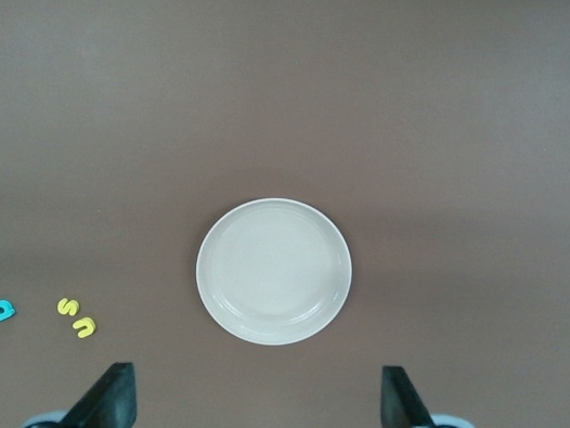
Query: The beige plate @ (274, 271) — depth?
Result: around 0.556 m
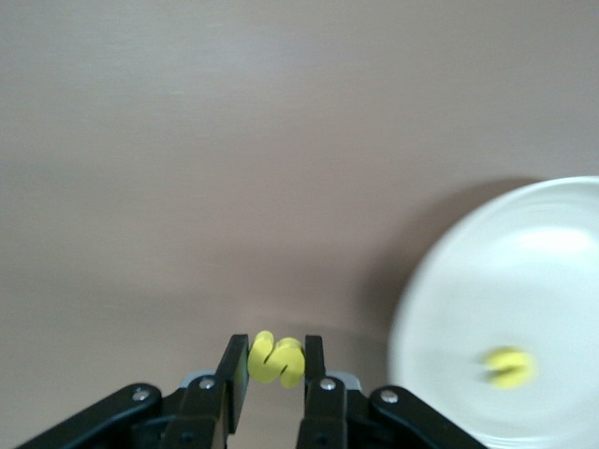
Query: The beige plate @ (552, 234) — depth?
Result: around 0.216 m
